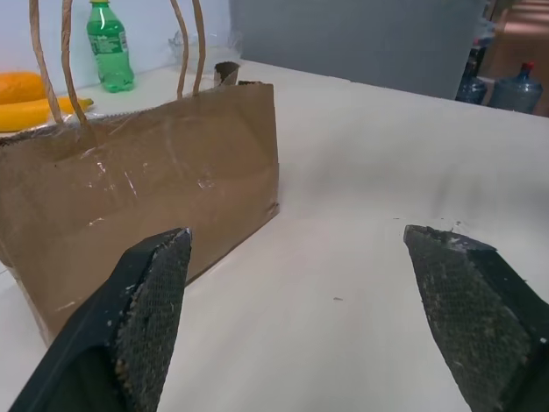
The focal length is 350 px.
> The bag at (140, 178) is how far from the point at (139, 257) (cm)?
Just about 15.7 cm.
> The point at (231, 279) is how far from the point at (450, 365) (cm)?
Just about 20.1 cm.
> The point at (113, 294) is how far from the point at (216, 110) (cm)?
Just about 20.5 cm.
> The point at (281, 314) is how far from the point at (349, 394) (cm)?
Just about 6.7 cm.
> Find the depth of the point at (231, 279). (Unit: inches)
The depth is 10.4 in.
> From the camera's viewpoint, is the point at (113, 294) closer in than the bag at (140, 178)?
Yes
